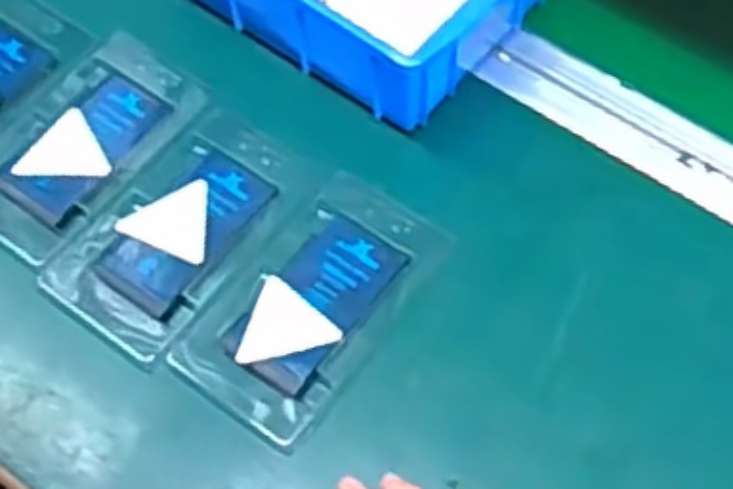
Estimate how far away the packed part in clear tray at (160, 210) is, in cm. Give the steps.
Edges: (267, 135), (89, 328)
Physical size ≈ 12.7 cm
Size in pixels = √((267 - 89)² + (328 - 135)²) = 263 px
Focal length ≈ 1140 px
Depth = focal length · physical size / size in pixels = 1140 · 12.7 / 263 = 55.0 cm
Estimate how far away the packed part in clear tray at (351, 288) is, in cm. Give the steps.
Edges: (390, 197), (225, 411)
Physical size ≈ 12.6 cm
Size in pixels = √((390 - 225)² + (411 - 197)²) = 270 px
Depth = focal length · physical size / size in pixels = 1140 · 12.6 / 270 = 53.2 cm
